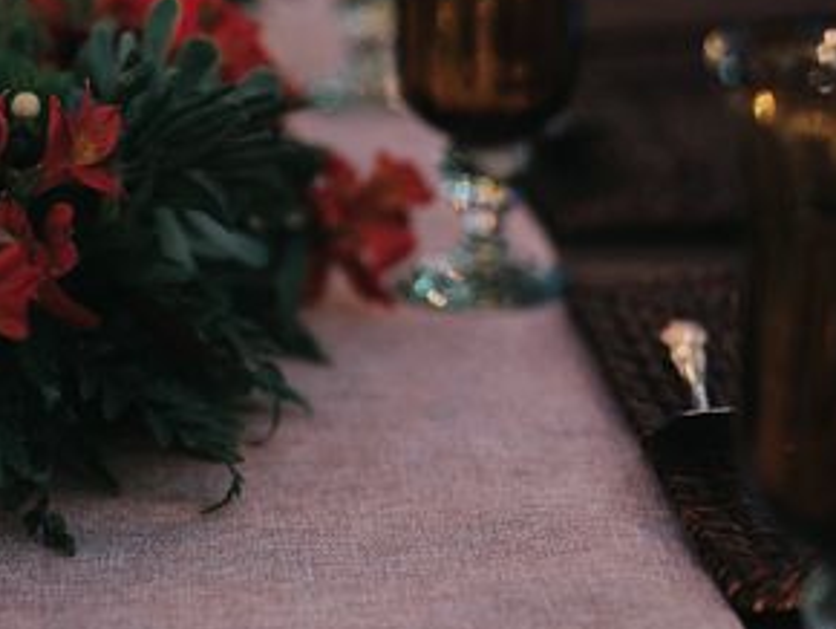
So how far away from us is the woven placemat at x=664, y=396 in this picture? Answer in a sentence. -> The woven placemat at x=664, y=396 sits about 1.125 meters away.
